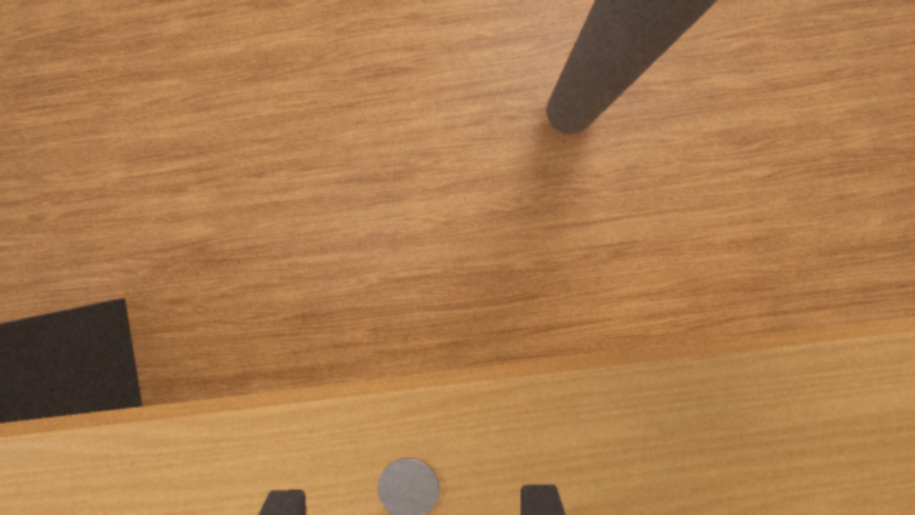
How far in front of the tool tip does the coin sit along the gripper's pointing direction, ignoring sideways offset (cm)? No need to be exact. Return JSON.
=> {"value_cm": 7}
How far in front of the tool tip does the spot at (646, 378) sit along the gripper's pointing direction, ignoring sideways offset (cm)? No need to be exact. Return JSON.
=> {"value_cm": 7}
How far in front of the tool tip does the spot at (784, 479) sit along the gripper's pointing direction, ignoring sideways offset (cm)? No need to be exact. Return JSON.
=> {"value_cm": 6}
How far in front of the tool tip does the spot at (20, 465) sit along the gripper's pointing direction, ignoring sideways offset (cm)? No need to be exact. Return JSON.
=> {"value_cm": 9}
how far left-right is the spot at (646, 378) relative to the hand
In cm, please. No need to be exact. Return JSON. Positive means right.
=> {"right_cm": 9}
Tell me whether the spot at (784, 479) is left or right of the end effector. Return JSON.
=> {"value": "right"}
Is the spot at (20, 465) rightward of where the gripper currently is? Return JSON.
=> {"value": false}
